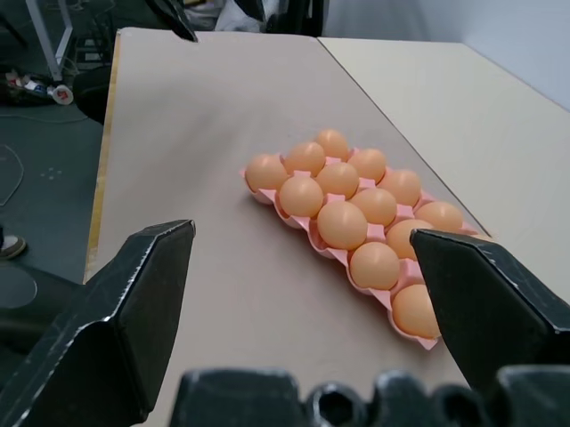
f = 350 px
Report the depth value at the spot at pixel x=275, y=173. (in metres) 0.34 metres.
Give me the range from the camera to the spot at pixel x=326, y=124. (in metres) 0.48 metres.
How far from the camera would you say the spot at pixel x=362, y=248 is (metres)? 0.27 metres.
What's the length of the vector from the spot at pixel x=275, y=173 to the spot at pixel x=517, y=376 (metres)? 0.30 metres.
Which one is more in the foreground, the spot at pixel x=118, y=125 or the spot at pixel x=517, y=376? The spot at pixel x=517, y=376.
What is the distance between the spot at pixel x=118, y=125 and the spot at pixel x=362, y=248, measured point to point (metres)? 0.34 metres.
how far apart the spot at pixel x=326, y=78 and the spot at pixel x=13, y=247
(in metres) 1.17 metres.
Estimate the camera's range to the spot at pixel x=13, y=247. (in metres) 1.17 metres.
